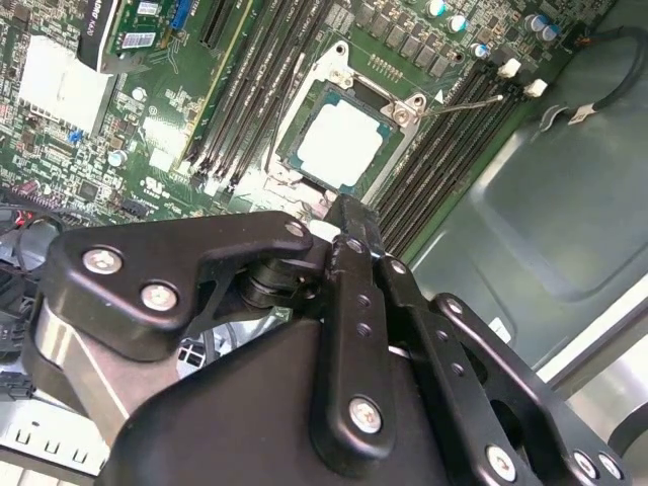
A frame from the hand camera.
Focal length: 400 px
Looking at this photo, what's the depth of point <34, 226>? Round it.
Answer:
roughly 30 centimetres
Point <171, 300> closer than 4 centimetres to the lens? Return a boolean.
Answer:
false
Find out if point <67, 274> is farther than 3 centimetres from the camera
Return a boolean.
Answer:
true
